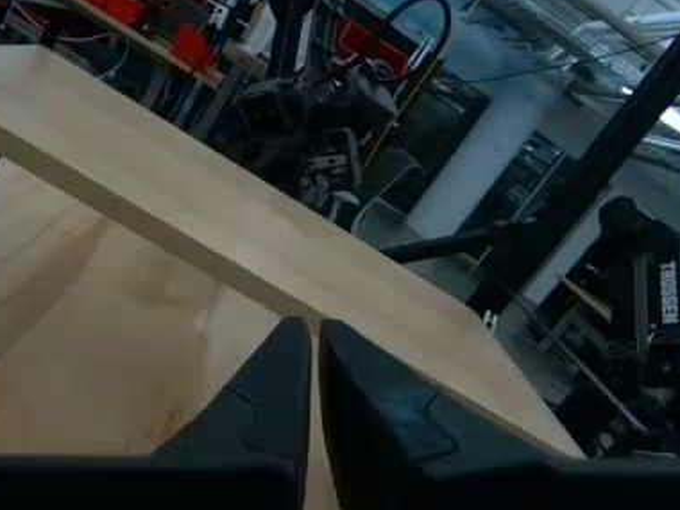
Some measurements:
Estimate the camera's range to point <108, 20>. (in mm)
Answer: About 2758 millimeters.
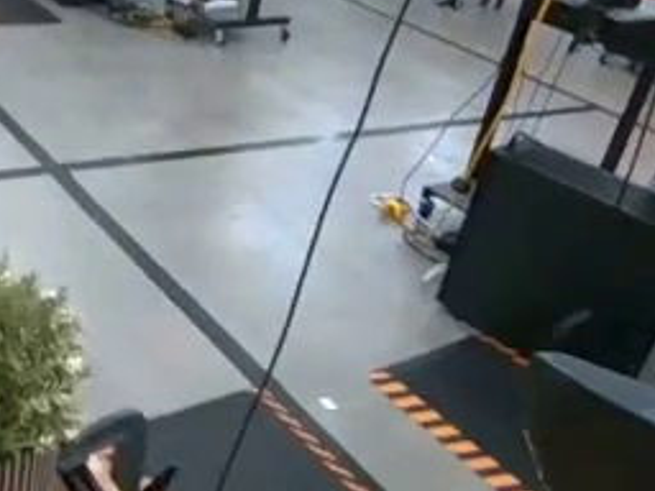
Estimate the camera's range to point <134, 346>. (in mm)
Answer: About 2331 millimeters.
